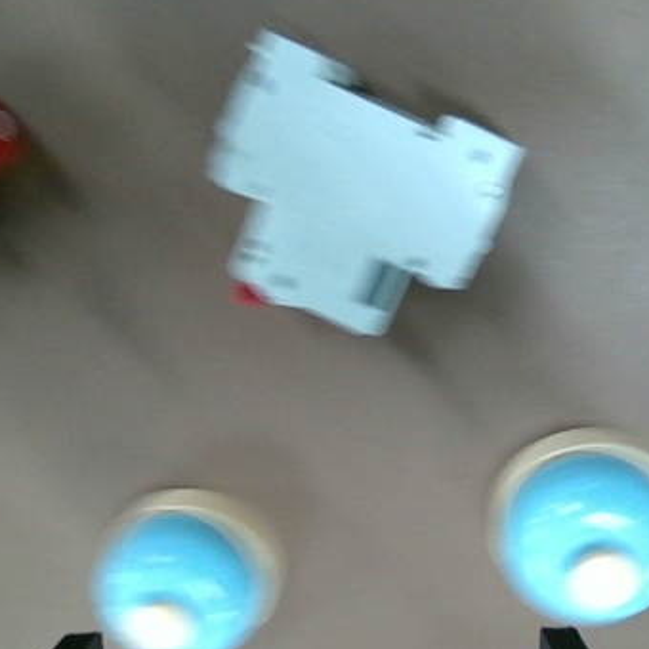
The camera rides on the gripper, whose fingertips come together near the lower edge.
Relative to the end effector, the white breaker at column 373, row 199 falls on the right.
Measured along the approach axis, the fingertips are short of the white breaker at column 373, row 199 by 5.2 cm.
